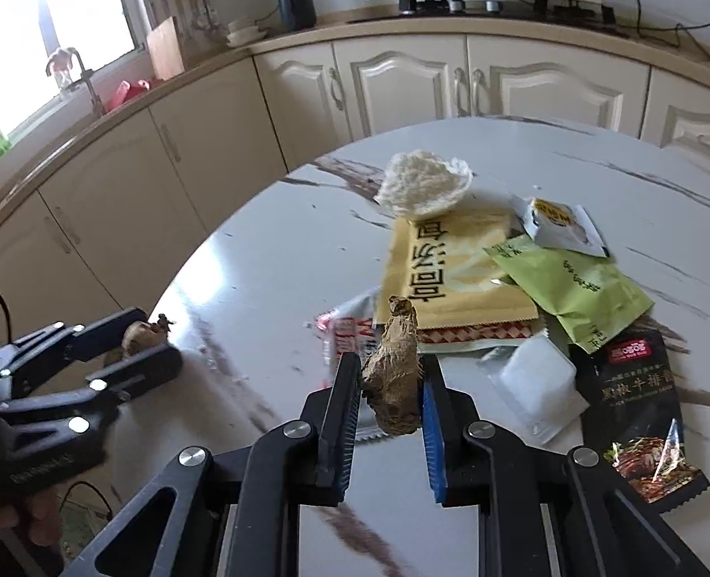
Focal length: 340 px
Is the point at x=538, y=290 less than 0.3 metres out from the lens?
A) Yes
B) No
A

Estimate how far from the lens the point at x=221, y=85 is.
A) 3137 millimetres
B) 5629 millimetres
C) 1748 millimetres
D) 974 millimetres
D

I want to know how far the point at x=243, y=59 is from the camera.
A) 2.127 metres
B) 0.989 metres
B

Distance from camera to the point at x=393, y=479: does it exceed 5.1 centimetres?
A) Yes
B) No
A

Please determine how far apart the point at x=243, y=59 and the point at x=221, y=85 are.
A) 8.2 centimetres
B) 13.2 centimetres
B

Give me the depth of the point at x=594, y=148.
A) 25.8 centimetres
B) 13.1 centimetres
A

